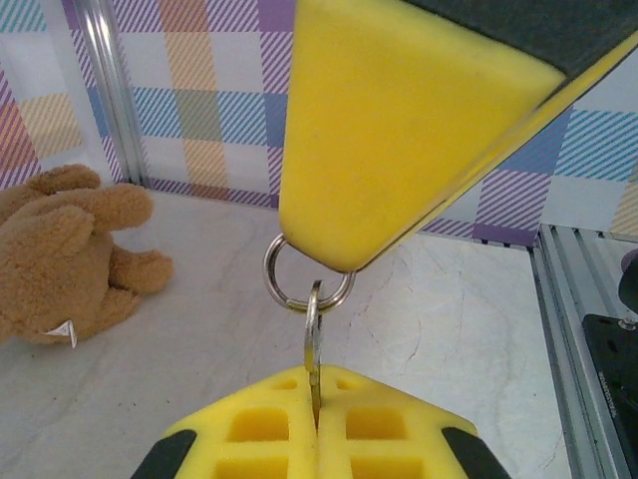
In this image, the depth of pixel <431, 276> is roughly 46.2cm.
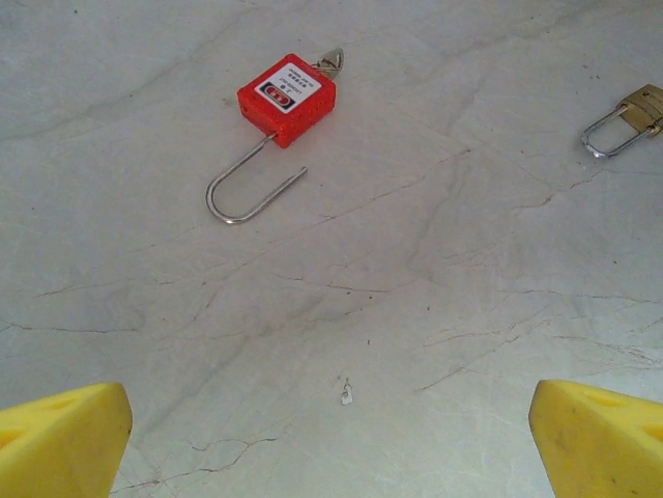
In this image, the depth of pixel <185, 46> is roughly 27.6cm.
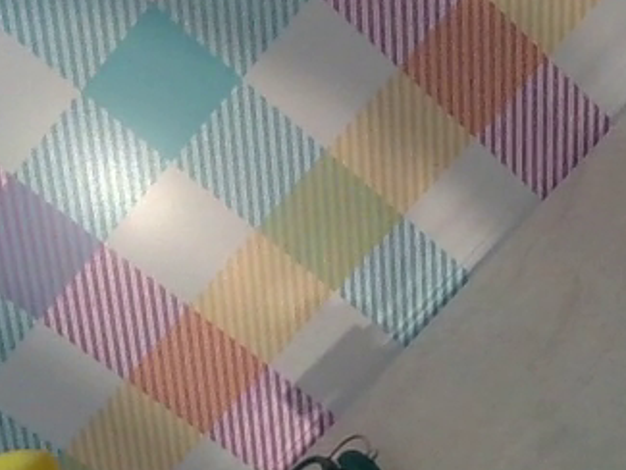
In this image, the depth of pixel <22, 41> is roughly 56.9cm.
